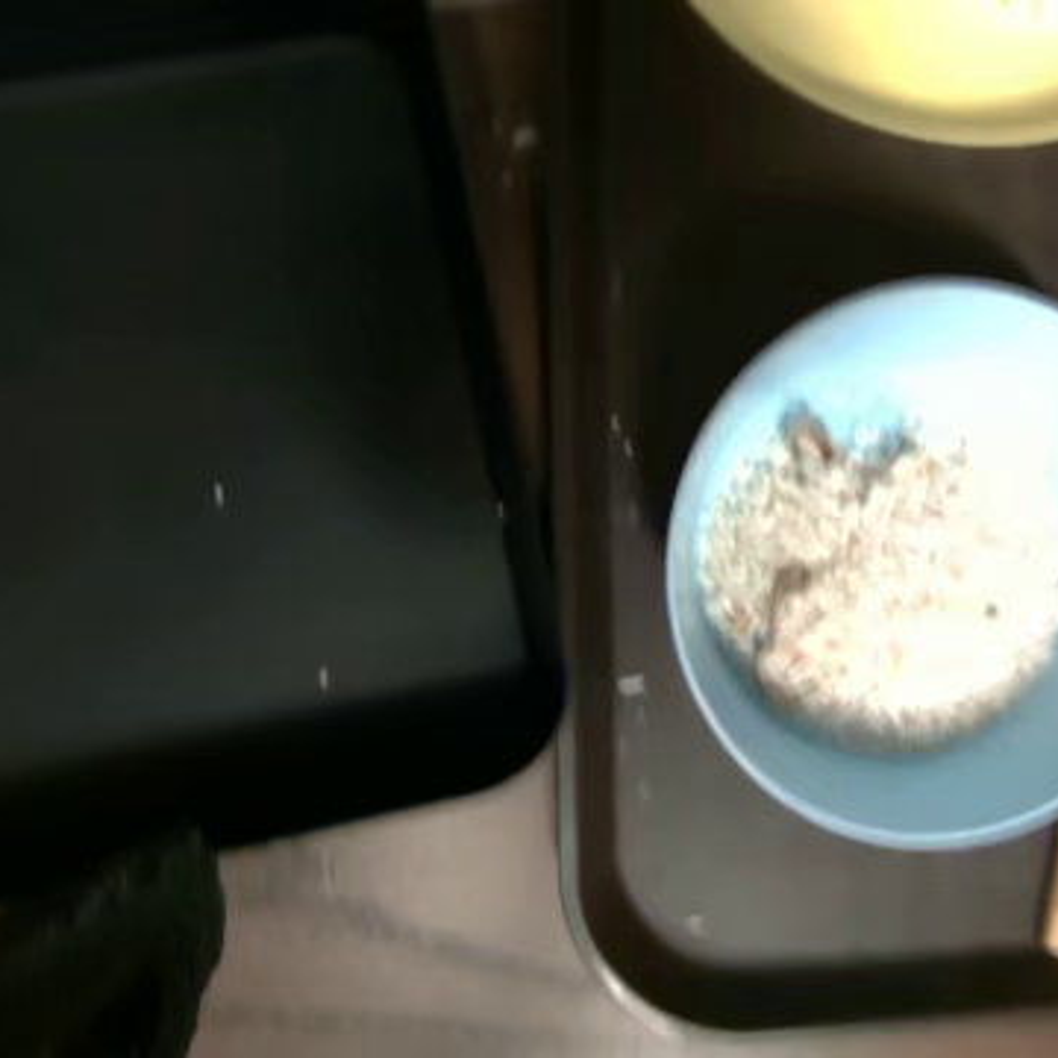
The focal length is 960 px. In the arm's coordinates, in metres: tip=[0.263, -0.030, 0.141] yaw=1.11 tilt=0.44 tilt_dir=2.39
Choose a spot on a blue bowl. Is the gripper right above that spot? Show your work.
Blue bowl: at (938, 559)
Spot straight below the gripper: (573, 659)
Offset right in the picture ≈ 0.091 m
Offset up in the picture ≈ 0.023 m
Picture right, in the arm's axes = (cos(yaw), sin(yaw)) = (cos(1.11), sin(1.11)) = (0.445, 0.896)
Picture up, in the arm's axes = (-sin(yaw), cos(yaw)) = (-0.896, 0.445)
Move = offset right × picture right + offset up × picture up = 0.091 × (0.445, 0.896) + 0.023 × (-0.896, 0.445) = (0.020, 0.092) m
Goal = tip + move = (0.263, -0.030) + (0.020, 0.092) = (0.283, 0.062) m
Distance to move = √(0.020² + 0.092²) = 0.094 m
Lined up (within 0.02 m)? 0.094 ≥ 0.02, so no
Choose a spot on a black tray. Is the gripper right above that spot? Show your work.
Black tray: at (54, 442)
Spot straight below the gripper: (573, 659)
Offset right in the picture ≈ -0.122 m
Offset up in the picture ≈ 0.049 m
Picture right, in the arm's axes = (cos(yaw), sin(yaw)) = (cos(1.11), sin(1.11)) = (0.445, 0.896)
Picture up, in the arm's axes = (-sin(yaw), cos(yaw)) = (-0.896, 0.445)
Move = offset right × picture right + offset up × picture up = -0.122 × (0.445, 0.896) + 0.049 × (-0.896, 0.445) = (-0.098, -0.088) m
Goal = tip + move = (0.263, -0.030) + (-0.098, -0.088) = (0.165, -0.118) m
Distance to move = √((-0.098)² + (-0.088)²) = 0.132 m
Lined up (within 0.02 m)? 0.132 ≥ 0.02, so no
